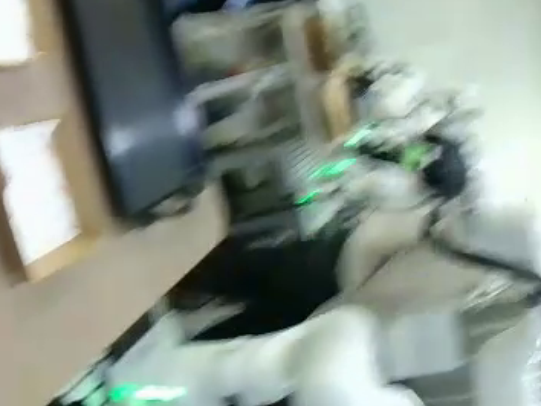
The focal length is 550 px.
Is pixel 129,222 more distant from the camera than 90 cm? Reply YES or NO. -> NO
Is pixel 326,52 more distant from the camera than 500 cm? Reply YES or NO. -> NO
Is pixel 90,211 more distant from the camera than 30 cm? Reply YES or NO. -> YES
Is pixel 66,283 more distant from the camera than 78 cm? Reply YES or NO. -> NO
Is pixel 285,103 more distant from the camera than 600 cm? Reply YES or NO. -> NO
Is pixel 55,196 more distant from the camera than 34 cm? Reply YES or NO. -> YES
